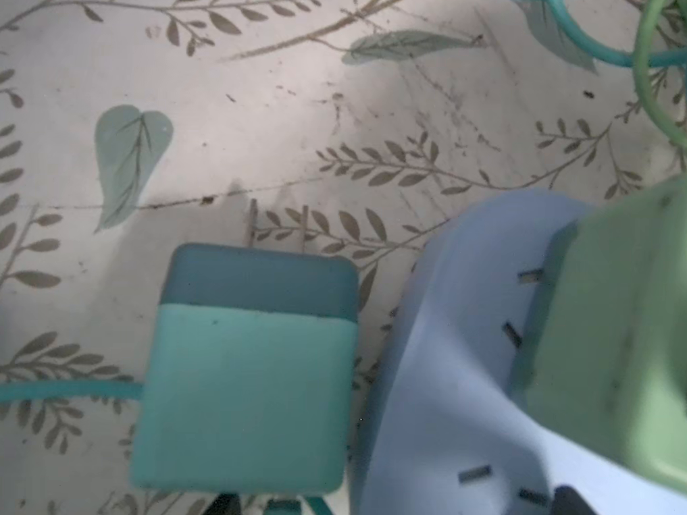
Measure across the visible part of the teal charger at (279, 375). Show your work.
Physical size ≈ 4.0 cm
Edge pixels: (148, 363), (351, 382)
Size in pixels = sqrt((351 - 148)^2 + (382 - 363)^2) = 204 px
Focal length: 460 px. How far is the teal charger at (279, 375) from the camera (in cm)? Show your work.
Distance = focal length * physical size / size in pixels = 460 * 4.0 / 204 = 9.0 cm
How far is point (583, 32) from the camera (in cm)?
13.9
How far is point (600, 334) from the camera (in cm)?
6.9
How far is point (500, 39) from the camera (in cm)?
14.0
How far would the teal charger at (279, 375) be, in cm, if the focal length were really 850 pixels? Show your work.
Distance = focal length * physical size / size in pixels = 850 * 4.0 / 204 = 16.7 cm
